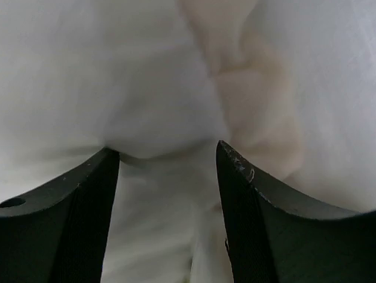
### Is my end effector aligned on the ruffled frill near x=234, y=38 inside 2 centimetres? (yes/no)
No

### Estimate the camera's range to the ruffled frill near x=234, y=38. Reply in plain English.
Depth: 13.4 centimetres.

